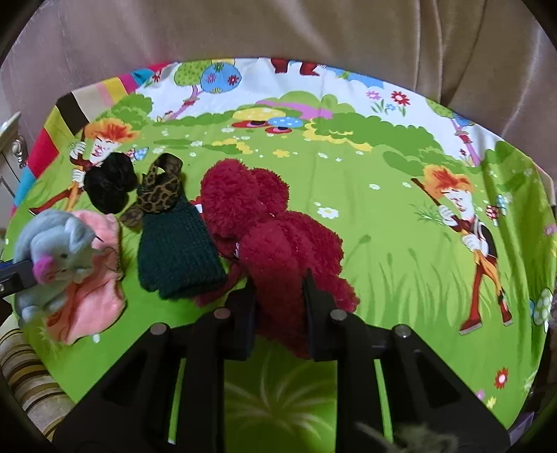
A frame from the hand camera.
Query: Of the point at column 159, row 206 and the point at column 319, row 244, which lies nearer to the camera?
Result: point at column 319, row 244
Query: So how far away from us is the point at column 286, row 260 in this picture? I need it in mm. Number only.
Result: 101
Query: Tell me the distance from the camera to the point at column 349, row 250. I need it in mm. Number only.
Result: 183
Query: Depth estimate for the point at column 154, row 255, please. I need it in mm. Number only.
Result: 152
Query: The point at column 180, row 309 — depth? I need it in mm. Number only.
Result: 146
